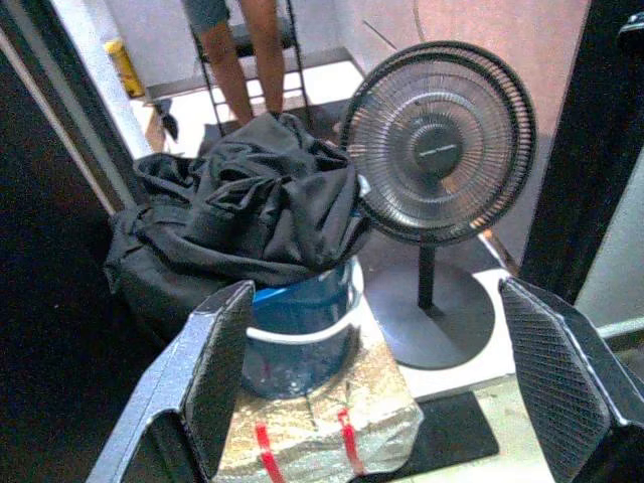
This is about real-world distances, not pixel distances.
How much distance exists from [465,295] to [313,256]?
2.349 feet

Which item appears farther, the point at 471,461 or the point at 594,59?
the point at 471,461

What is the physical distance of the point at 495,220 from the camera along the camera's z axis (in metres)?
0.705

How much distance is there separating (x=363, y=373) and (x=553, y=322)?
0.618 metres

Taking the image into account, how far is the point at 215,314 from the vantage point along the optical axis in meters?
0.085

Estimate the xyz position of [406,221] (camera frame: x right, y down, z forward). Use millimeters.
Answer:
(141, -35, 710)

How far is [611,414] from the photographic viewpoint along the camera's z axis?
6.6cm

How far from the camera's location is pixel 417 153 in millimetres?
667

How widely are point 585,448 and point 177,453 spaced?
7.2 centimetres

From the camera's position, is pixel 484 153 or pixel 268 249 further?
pixel 484 153

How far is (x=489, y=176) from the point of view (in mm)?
689

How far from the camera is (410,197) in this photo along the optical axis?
69.4 centimetres

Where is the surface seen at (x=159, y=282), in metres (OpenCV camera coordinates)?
(-0.182, 0.044, 0.449)

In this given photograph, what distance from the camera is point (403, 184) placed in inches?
27.12

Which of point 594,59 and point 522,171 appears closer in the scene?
point 594,59

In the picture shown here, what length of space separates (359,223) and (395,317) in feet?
1.927

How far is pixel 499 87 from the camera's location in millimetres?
644

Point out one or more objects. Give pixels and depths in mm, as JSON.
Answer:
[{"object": "blue bucket", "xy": [297, 327], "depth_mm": 481}, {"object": "black clothes", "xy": [251, 217], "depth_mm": 450}]
